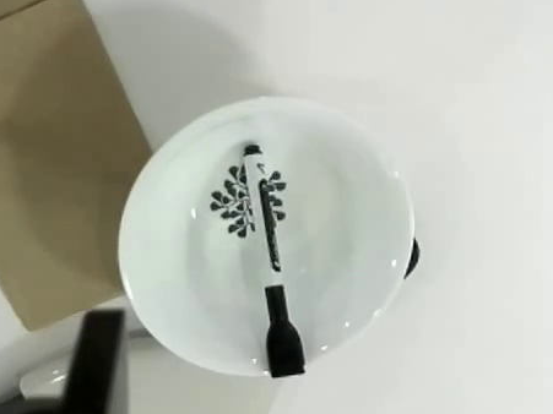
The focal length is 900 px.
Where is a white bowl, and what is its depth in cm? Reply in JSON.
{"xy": [193, 268], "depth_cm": 46.4}
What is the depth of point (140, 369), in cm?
50.9
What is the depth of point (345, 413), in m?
0.566
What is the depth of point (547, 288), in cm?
55.0
